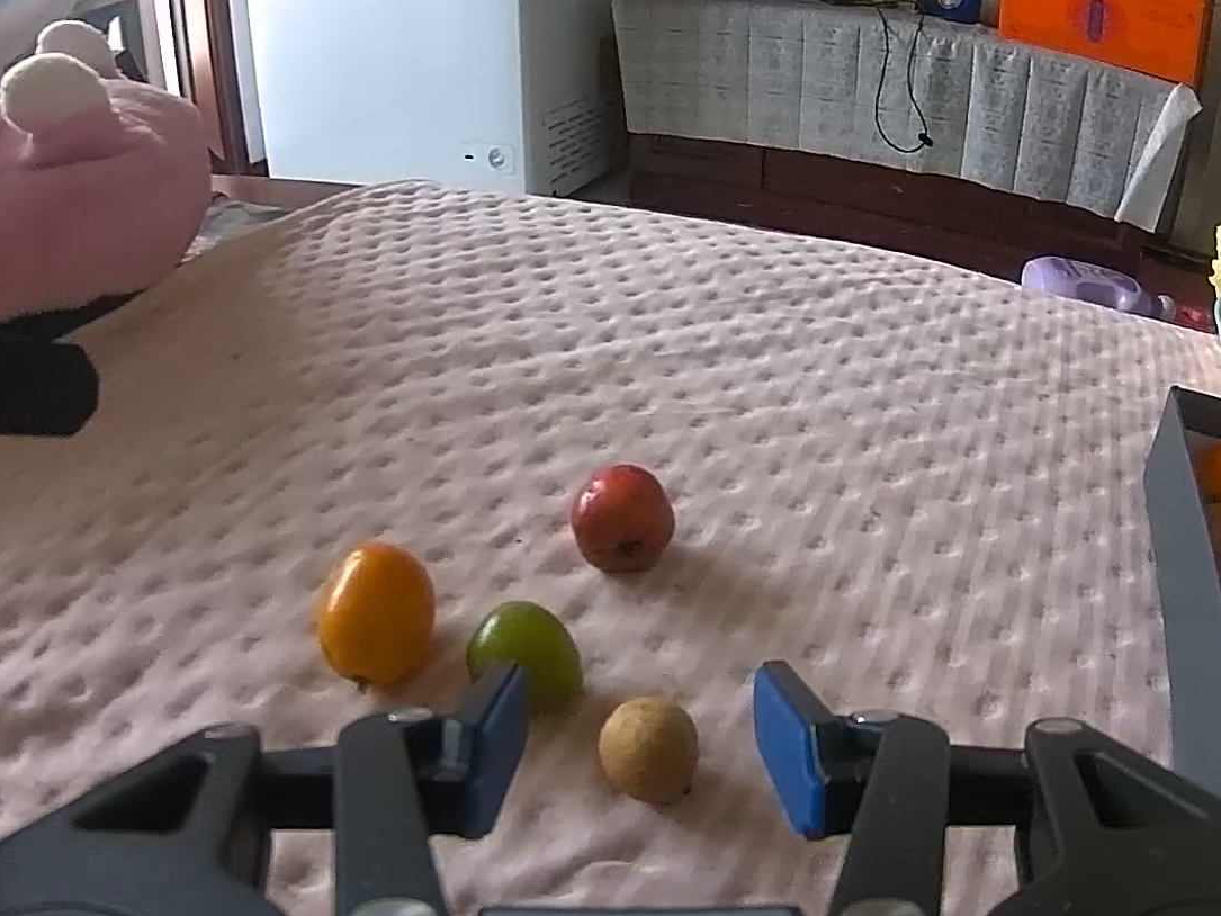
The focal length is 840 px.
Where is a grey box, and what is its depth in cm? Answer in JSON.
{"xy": [1202, 595], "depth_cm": 19.4}
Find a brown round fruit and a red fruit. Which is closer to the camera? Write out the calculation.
Brown round fruit: at (647, 747), depth ≈ 18.3 cm
Red fruit: at (622, 517), depth ≈ 24.2 cm
Compare the depths: 18.3 < 24.2
Closer: brown round fruit
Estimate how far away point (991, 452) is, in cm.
30.6
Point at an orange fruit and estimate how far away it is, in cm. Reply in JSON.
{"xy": [377, 612], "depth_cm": 20.6}
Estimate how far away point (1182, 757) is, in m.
0.180
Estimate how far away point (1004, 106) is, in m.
1.416
